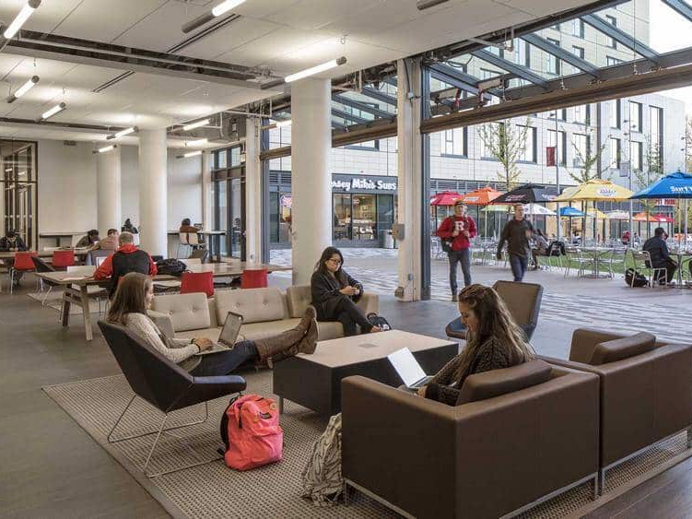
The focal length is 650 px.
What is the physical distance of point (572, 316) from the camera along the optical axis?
896cm

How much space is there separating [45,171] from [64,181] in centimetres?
56

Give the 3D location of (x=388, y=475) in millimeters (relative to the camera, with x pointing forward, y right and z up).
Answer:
(3007, 198, -1000)

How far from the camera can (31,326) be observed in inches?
353

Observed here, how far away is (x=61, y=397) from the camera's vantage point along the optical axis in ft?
17.8

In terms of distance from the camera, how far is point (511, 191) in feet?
50.9

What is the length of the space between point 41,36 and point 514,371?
315 inches

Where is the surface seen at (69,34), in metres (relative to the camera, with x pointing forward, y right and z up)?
(8.27, -3.41, 2.79)

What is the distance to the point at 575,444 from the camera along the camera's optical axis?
124 inches

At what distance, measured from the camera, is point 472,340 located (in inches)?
131

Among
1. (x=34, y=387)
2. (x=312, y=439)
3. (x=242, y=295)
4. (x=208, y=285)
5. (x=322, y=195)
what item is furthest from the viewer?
(x=322, y=195)

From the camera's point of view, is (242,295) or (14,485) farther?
(242,295)

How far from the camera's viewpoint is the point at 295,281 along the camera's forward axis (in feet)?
34.6

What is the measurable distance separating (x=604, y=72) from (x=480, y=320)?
20.5 ft

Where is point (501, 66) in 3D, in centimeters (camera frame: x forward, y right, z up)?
(961, 233, 288)

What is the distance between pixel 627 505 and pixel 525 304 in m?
2.94

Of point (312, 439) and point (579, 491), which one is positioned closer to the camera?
point (579, 491)

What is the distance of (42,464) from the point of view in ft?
13.0

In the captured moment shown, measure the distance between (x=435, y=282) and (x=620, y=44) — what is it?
6613mm

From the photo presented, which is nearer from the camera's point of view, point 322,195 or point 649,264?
point 322,195

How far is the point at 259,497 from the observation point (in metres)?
3.43

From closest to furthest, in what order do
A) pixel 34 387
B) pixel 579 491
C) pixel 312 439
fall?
pixel 579 491, pixel 312 439, pixel 34 387

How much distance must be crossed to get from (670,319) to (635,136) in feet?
37.3
